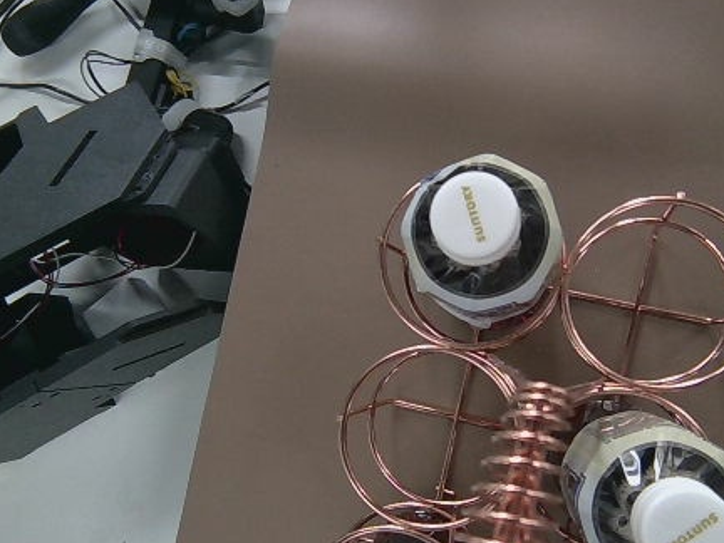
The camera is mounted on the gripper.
Question: What distance is pixel (416, 24) from the camera at?
Answer: I'd estimate 19.8 inches.

Question: what is distance of pixel (404, 443) to the camera
Answer: Its depth is about 18.6 inches.

Question: Estimate depth: pixel (408, 418).
Answer: Approximately 18.7 inches.

Question: I want the one farther from the camera, pixel (46, 205) or pixel (548, 460).
Answer: Pixel (46, 205), it's more distant.

Question: Can you tell how far pixel (351, 275) is from the camera?
Answer: It's about 19.4 inches away.

